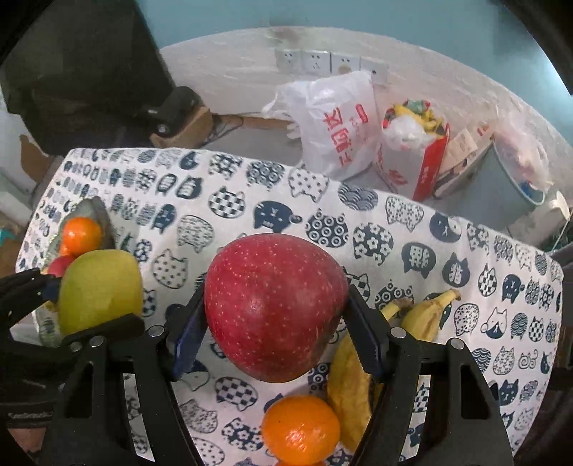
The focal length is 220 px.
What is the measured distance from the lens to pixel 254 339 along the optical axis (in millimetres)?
70

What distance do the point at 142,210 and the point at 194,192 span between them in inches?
3.78

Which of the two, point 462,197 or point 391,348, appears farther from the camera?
point 462,197

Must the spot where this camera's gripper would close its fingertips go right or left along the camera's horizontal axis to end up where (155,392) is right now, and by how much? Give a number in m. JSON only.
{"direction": "left", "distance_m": 0.036}

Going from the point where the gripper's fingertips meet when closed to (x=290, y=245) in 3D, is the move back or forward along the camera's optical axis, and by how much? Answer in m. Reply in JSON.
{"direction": "back", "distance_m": 0.040}

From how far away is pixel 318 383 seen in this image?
16.2cm

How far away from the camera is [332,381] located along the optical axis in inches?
5.63

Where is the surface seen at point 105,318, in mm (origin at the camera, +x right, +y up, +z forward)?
(-95, -48, 88)

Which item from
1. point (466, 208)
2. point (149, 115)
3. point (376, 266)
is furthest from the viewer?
point (149, 115)

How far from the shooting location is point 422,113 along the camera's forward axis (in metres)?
0.430

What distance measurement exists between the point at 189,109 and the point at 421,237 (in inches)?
35.59

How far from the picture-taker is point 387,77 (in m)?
0.454

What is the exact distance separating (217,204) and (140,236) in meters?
0.107

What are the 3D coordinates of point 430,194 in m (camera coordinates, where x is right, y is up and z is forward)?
(0.477, 0.117, 0.559)

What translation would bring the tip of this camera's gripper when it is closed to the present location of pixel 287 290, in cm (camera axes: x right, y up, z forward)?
(0.3, 1.6, -5.5)

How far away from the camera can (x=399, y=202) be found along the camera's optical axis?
0.194 meters

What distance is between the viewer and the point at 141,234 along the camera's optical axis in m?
0.232

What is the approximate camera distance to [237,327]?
7.3cm

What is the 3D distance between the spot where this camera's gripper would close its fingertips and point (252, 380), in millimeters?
107

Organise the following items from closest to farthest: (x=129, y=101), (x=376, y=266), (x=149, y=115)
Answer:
(x=376, y=266)
(x=129, y=101)
(x=149, y=115)

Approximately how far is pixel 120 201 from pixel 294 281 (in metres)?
0.332

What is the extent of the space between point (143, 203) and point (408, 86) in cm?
69.4

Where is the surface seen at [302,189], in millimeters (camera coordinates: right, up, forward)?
(26, 43, 219)

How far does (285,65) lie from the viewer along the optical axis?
549 mm

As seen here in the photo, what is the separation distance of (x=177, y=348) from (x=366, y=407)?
0.158 m

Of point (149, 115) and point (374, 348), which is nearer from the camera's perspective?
point (374, 348)

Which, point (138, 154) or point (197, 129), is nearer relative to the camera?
point (138, 154)
